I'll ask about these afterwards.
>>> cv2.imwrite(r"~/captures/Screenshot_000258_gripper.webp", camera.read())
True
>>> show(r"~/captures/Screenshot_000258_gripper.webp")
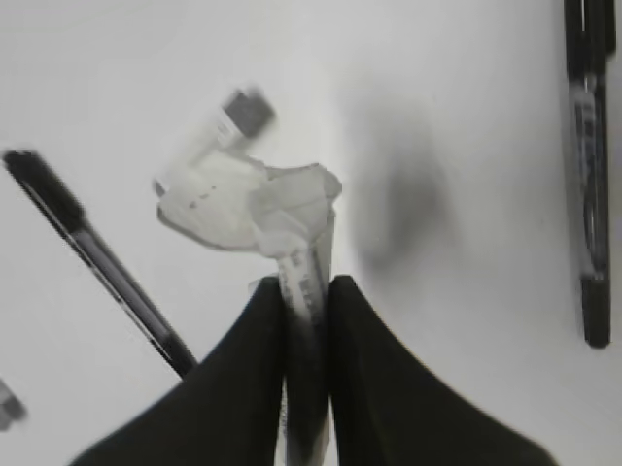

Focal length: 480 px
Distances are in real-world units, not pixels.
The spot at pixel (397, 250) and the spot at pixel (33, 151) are 175 millimeters apart.
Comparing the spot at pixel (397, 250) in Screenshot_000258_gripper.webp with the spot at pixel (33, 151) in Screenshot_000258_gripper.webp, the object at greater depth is the spot at pixel (33, 151) in Screenshot_000258_gripper.webp.
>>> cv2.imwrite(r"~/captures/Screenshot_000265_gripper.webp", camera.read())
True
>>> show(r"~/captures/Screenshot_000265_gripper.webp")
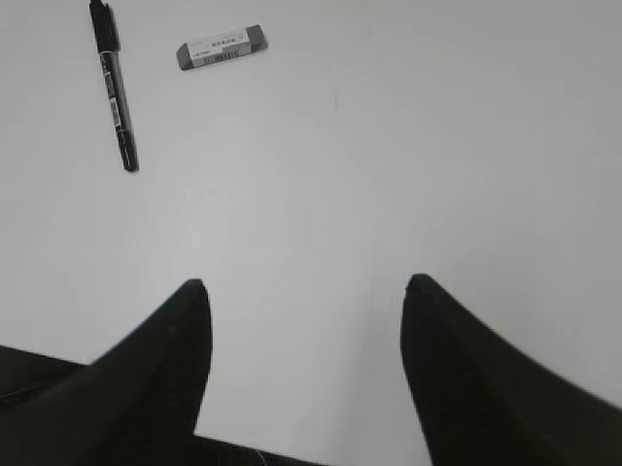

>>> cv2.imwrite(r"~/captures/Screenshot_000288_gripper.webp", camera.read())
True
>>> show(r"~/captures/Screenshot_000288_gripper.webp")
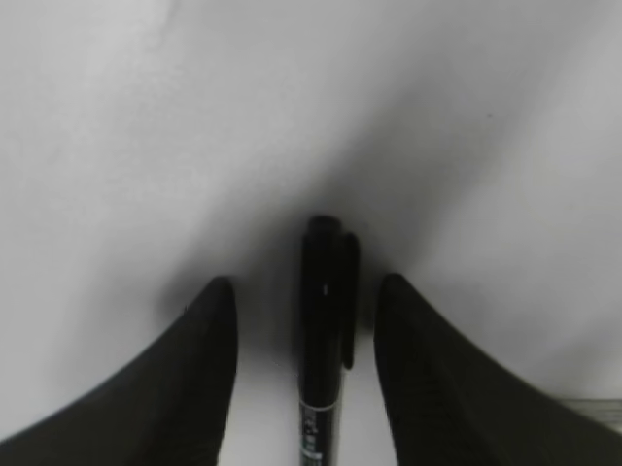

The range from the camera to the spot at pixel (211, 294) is 107 millimeters.
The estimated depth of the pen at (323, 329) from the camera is 114 millimeters.
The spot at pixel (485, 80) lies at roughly 96 millimeters from the camera.
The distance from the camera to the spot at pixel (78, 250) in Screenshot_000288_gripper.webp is 110 millimeters.
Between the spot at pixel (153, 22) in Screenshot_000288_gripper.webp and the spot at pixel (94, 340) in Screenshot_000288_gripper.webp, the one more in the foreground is the spot at pixel (153, 22) in Screenshot_000288_gripper.webp.
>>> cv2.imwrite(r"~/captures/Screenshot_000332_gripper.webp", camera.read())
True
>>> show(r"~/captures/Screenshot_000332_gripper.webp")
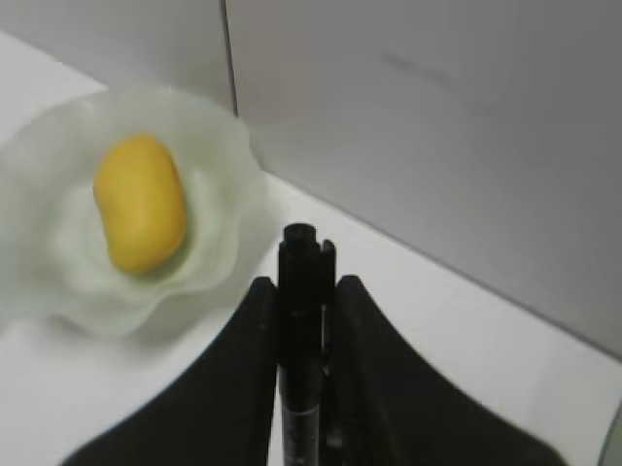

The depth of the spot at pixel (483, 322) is 362 millimeters.
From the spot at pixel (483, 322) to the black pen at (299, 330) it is 285 millimeters.
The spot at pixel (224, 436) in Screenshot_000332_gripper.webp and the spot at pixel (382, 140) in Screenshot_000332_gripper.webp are 282 millimeters apart.
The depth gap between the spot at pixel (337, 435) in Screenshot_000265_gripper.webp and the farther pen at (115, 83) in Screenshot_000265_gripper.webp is 48 millimeters.
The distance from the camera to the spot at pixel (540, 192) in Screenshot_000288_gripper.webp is 107 millimeters.
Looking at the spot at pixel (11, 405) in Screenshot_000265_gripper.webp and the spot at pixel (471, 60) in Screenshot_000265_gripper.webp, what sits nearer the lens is the spot at pixel (11, 405) in Screenshot_000265_gripper.webp.
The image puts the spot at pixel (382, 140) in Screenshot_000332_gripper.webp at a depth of 325 millimeters.
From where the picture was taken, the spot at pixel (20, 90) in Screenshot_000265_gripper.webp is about 344 millimeters away.
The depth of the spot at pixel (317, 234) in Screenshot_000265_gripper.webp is 319 millimeters.
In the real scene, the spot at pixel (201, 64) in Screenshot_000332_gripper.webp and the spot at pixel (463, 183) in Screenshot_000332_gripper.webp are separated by 218 millimeters, point to point.
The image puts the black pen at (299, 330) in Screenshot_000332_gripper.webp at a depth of 114 millimeters.
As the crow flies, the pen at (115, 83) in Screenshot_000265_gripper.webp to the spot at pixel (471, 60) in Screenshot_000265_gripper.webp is 257 millimeters.
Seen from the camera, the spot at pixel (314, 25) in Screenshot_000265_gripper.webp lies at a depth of 359 millimeters.
